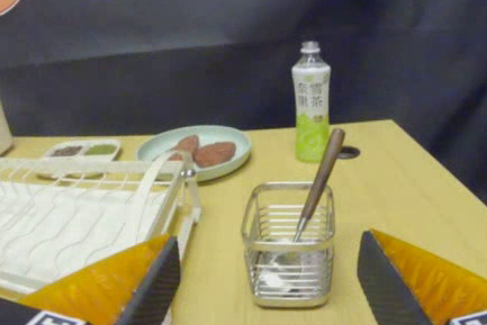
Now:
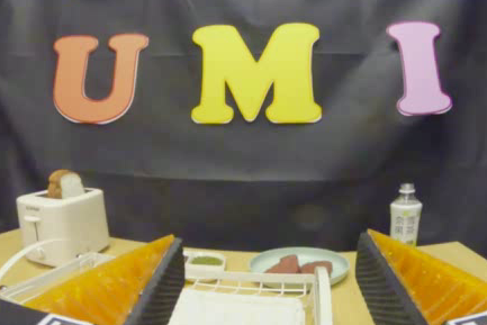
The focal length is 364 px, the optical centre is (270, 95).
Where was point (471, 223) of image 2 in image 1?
[409, 98]
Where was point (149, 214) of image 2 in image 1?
[54, 105]
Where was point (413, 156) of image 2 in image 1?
[336, 16]
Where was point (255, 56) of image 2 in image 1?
out of view
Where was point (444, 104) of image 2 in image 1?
out of view
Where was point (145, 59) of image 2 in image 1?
out of view
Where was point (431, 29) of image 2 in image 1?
out of view
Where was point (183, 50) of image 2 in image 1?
out of view
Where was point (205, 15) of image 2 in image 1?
out of view
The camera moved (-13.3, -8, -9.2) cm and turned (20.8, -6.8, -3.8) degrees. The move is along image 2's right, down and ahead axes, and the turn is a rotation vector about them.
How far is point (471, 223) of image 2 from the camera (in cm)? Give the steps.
In image 1: (409, 98)
Lens distortion: too large to triangulate
Depth by eye ~ 87.2 cm
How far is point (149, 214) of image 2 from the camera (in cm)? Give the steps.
In image 1: (54, 105)
Lens distortion: too large to triangulate
Depth by eye ~ 90.1 cm
